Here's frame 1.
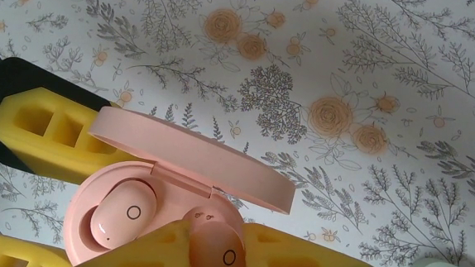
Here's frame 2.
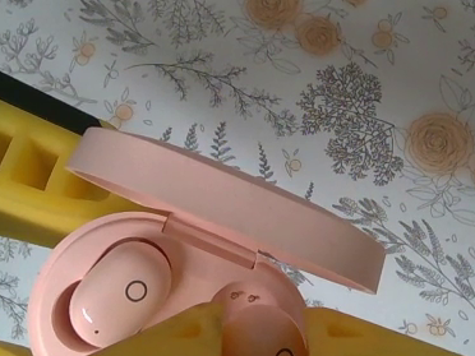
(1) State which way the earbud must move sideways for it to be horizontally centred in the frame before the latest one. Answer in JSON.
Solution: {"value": "right"}
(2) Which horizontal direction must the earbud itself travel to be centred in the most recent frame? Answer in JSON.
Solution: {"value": "right"}
